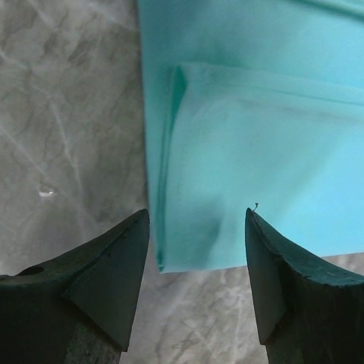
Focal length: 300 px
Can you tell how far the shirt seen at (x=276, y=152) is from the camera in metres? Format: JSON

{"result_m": 0.173}

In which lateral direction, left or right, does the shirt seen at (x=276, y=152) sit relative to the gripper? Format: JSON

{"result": "right"}

